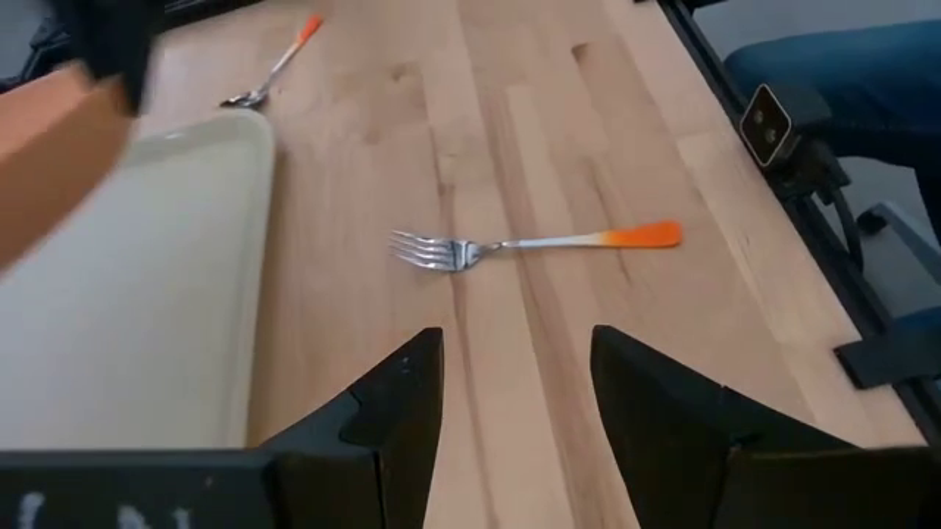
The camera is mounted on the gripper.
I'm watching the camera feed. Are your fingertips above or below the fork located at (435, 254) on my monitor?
below

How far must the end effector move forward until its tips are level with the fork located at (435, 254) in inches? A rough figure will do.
10

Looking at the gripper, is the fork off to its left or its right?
left

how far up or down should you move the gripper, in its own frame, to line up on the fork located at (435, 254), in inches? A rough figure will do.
down 2

